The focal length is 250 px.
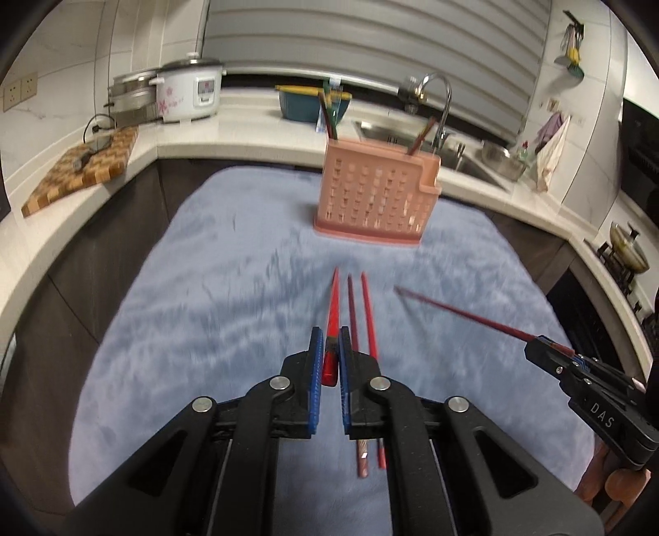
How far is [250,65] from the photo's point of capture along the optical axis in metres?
0.81

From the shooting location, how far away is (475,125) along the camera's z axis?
1019mm

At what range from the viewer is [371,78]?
2.886ft

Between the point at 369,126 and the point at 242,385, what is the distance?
3.463 feet

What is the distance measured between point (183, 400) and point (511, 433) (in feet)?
1.12

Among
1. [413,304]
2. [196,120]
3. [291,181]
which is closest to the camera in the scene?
[413,304]

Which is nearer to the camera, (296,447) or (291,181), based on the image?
(296,447)

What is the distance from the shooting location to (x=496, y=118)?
94.4 cm

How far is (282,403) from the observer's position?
0.07 m

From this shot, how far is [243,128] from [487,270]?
71.3 centimetres

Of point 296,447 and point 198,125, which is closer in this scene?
point 296,447

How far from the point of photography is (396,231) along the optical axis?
0.39 metres

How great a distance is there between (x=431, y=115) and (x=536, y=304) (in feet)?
3.50

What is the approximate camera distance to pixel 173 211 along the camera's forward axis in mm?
645

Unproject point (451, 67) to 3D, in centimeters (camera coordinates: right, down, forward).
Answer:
(56.3, -93.0, 79.8)

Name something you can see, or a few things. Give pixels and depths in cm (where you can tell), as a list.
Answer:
- pale blue plush cloth [197,289]: 26.9 cm
- bright red chopstick [331,314]

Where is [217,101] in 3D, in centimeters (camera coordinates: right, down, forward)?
(-39.5, -58.7, 68.9)

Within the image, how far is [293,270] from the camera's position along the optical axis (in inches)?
12.49
